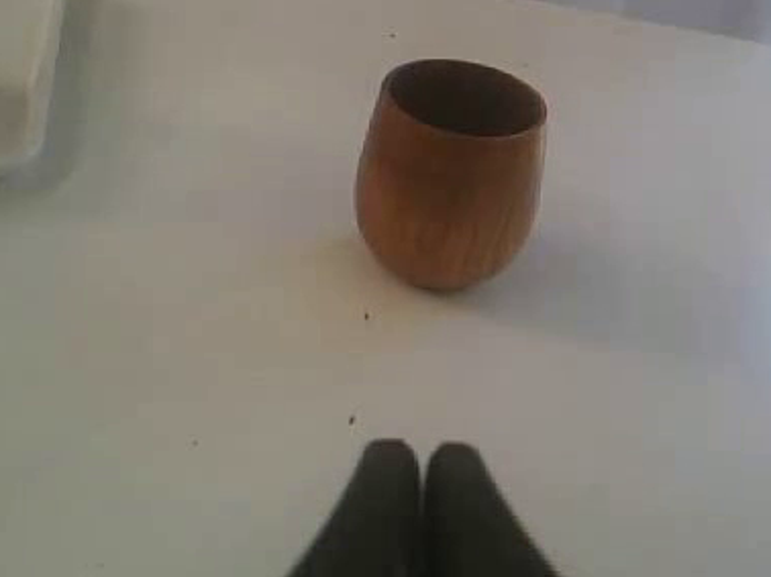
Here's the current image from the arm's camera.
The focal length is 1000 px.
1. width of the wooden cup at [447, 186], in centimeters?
Approximately 7.4 centimeters
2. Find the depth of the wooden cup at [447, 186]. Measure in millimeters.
Approximately 385 millimeters
